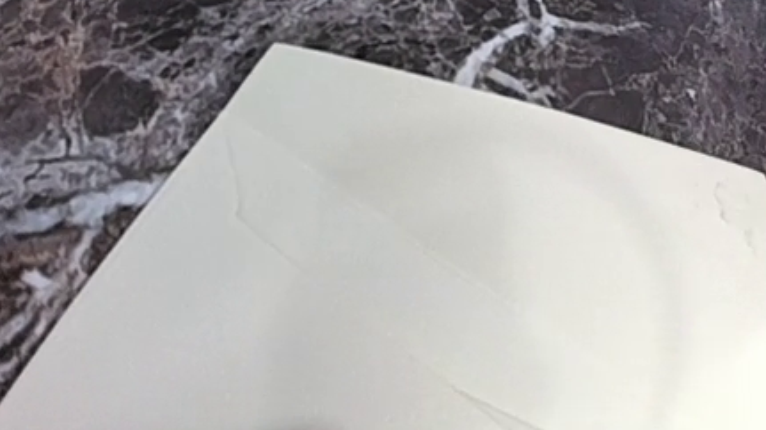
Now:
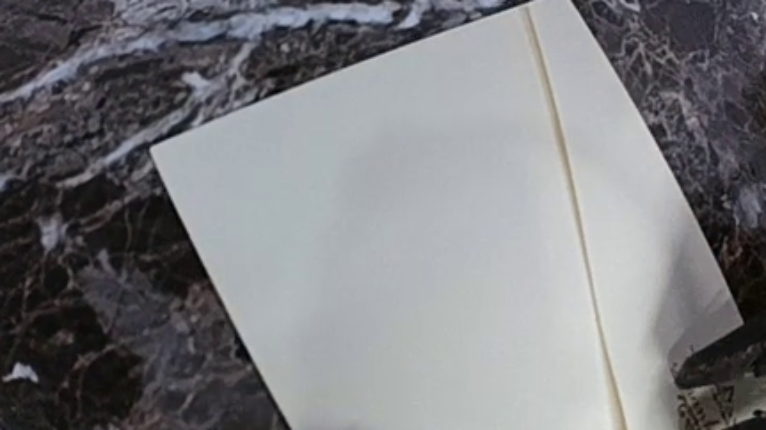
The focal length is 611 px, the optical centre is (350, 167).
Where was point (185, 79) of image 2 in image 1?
[25, 278]
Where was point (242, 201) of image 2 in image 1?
[91, 413]
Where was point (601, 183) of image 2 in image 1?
[498, 342]
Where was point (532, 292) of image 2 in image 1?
out of view
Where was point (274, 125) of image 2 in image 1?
[119, 326]
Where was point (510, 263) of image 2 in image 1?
out of view
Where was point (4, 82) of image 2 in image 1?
out of view
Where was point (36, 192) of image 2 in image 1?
out of view
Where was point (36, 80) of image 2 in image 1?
out of view
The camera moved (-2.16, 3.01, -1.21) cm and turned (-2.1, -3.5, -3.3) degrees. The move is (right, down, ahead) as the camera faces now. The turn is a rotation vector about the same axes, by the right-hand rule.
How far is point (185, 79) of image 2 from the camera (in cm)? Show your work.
Match in image 1: (25, 278)
Lens distortion: too large to triangulate
Depth ≈ 11.4 cm
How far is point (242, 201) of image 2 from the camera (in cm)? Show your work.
Match in image 1: (91, 413)
Lens distortion: too large to triangulate
Depth ≈ 10.9 cm
